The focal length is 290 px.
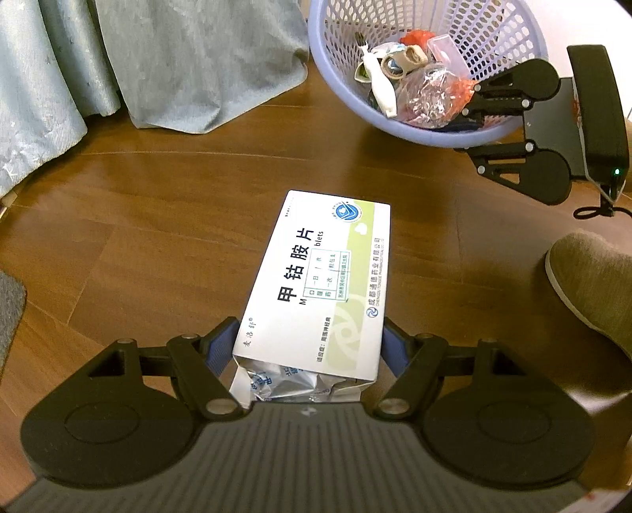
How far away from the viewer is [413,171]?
1.133 feet

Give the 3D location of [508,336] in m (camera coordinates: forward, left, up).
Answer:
(0.222, -0.189, -0.079)

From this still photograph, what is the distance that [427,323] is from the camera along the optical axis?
237mm

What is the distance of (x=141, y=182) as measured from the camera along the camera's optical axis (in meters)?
0.359

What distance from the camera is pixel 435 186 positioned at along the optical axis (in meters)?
0.330

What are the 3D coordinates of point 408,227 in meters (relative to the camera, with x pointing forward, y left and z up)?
(0.295, -0.105, 0.026)

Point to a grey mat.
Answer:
(8, 316)

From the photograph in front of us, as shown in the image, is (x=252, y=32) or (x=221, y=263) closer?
(x=221, y=263)

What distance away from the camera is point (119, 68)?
32.4 cm

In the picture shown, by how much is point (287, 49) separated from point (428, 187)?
13.11 inches

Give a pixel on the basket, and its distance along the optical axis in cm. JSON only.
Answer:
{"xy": [395, 126], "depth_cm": 23.2}

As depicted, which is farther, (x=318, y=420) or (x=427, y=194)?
(x=427, y=194)

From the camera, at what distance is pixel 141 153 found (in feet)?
1.314

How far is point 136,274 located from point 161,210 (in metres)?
0.090

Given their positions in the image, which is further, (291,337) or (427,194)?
(427,194)

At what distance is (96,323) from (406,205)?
0.361 meters

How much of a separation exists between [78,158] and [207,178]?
0.343 m

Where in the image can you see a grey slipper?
[593, 284]

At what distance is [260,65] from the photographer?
1.352 feet

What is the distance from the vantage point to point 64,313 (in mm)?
249
